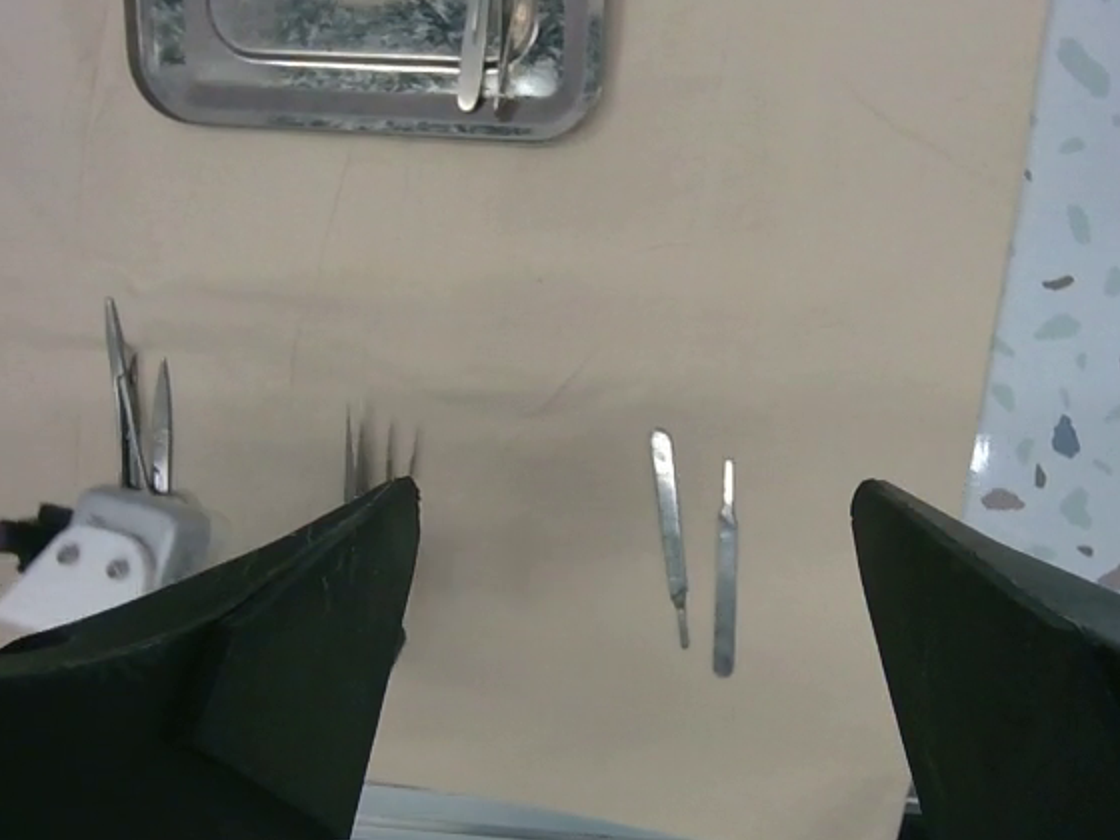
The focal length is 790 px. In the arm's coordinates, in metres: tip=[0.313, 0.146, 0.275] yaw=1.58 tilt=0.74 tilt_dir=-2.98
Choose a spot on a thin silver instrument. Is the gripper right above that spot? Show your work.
Thin silver instrument: at (663, 451)
Going straight down, the gripper lands at: (707, 364)
Error right in the picture: about -0.022 m
Error up in the picture: about -0.047 m
Picture right, in the arm's axes = (cos(yaw), sin(yaw)) = (cos(1.58), sin(1.58)) = (-0.009, 1.000)
Picture up, in the arm's axes = (-sin(yaw), cos(yaw)) = (-1.000, -0.009)
Move = error right * picture right + error up * picture up = -0.022 * (-0.009, 1.000) + (-0.047) * (-1.000, -0.009) = (0.047, -0.022) m
Goal = tip + move = (0.313, 0.146) + (0.047, -0.022) = (0.360, 0.124) m
Length of the move = sqrt(0.047^2 + (-0.022)^2) = 0.052 m
Lined up (within 0.02 m)? 0.052 >= 0.02, so no
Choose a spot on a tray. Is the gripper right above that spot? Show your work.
Tray: at (273, 21)
Going straight down, the gripper lands at: (707, 364)
Error right in the picture: about -0.220 m
Error up in the picture: about 0.172 m
Picture right, in the arm's axes = (cos(yaw), sin(yaw)) = (cos(1.58), sin(1.58)) = (-0.009, 1.000)
Picture up, in the arm's axes = (-sin(yaw), cos(yaw)) = (-1.000, -0.009)
Move = error right * picture right + error up * picture up = -0.220 * (-0.009, 1.000) + 0.172 * (-1.000, -0.009) = (-0.170, -0.222) m
Goal = tip + move = (0.313, 0.146) + (-0.170, -0.222) = (0.143, -0.076) m
Length of the move = sqrt((-0.170)^2 + (-0.222)^2) = 0.280 m
Lined up (within 0.02 m)? 0.280 >= 0.02, so no
